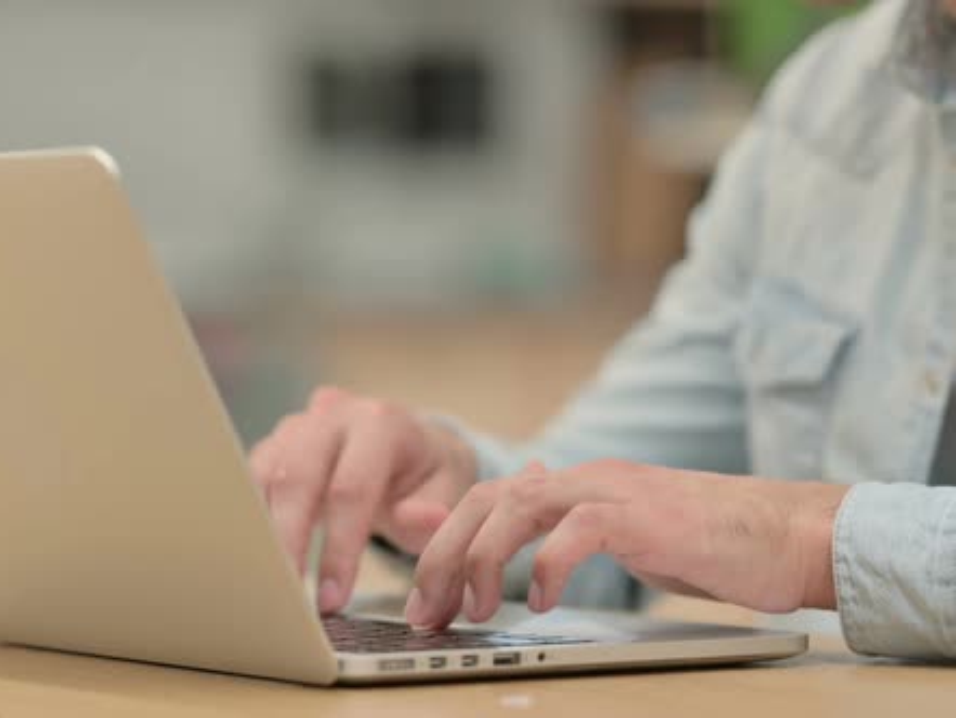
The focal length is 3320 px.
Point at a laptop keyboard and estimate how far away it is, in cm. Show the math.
Pixel: (425, 639)
Edge pixels: (327, 634), (591, 641)
Apparent size = sqrt((591 - 327)^2 + (641 - 634)^2) = 264 px
Actual size ≈ 11.7 cm
Depth = focal length * actual size / apparent size = 3320 * 11.7 / 264 = 147.1 cm
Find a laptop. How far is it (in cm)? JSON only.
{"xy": [98, 435], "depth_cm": 135.5}
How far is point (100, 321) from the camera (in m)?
1.31
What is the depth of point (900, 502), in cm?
148.1
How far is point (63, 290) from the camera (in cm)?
131.5
